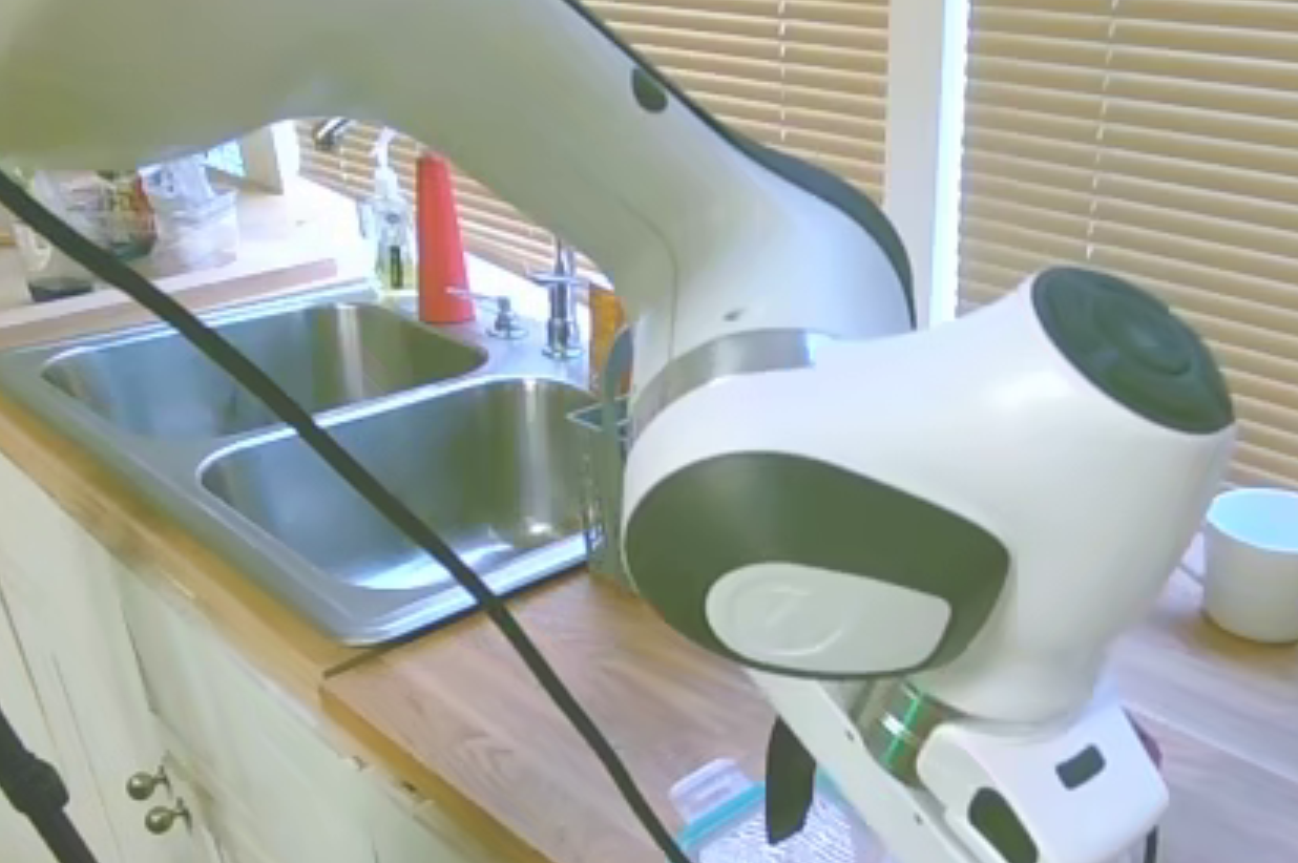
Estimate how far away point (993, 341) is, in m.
0.334
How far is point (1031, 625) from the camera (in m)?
0.372
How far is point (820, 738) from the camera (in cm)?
51.8
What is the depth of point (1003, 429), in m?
0.331
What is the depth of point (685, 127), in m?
0.380
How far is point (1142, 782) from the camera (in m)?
0.435
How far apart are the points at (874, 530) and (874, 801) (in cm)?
19.9
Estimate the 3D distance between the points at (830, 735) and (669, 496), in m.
0.202
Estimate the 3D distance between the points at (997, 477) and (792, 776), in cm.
26.1
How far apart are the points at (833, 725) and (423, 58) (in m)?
0.289
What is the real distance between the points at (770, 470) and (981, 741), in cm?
13.9
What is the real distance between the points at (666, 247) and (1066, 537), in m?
0.162
